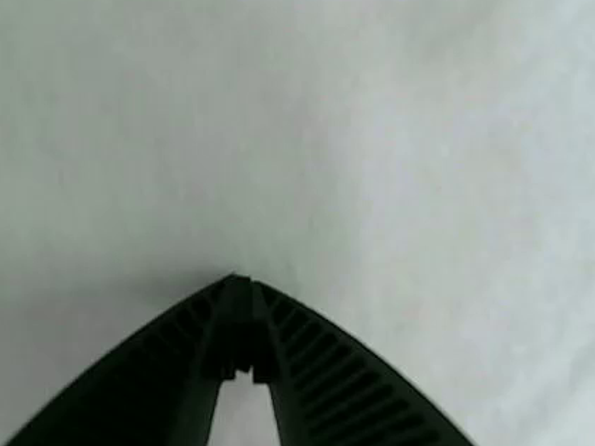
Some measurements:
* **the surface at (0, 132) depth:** 11.5 centimetres.
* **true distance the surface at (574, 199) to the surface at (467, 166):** 1.9 centimetres.
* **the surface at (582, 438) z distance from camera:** 12.2 centimetres.
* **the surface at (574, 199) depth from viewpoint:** 11.4 centimetres.
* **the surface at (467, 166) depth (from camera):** 11.3 centimetres.
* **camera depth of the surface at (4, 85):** 11.3 centimetres.
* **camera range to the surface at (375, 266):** 11.7 centimetres.
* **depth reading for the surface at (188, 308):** 11.2 centimetres.
